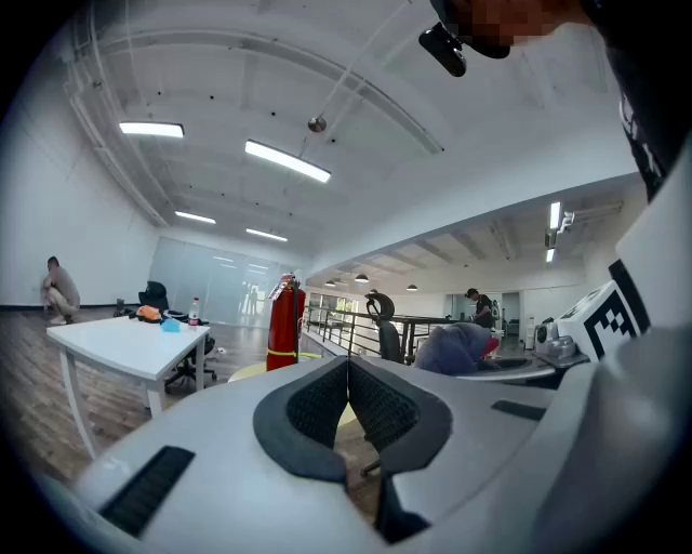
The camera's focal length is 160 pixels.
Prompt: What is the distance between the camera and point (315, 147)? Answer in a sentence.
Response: Point (315, 147) sits about 2.5 meters away.

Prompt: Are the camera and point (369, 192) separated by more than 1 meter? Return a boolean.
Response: true

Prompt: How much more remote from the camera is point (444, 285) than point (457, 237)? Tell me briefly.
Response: Roughly 1.1 meters farther from the camera.

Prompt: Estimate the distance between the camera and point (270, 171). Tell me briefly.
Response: Estimated at 3.2 meters.

